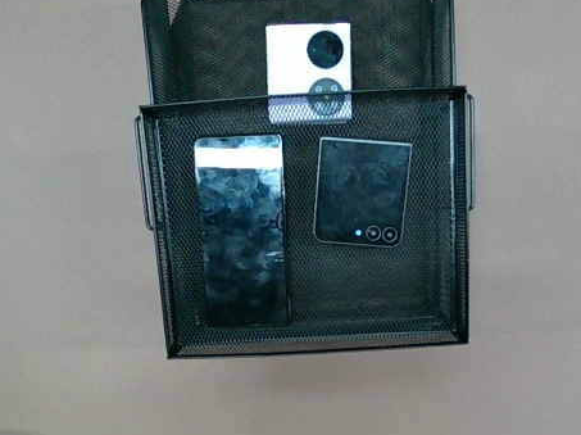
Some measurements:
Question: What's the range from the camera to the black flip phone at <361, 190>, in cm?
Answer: 40.1 cm

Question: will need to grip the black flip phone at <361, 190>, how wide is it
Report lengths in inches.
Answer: 2.8 in

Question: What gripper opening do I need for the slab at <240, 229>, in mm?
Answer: 68 mm

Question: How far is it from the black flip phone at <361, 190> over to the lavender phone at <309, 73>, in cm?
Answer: 12.4 cm

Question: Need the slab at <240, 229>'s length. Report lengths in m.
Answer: 0.156 m

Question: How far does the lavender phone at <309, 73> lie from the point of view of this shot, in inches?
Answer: 17.3 in

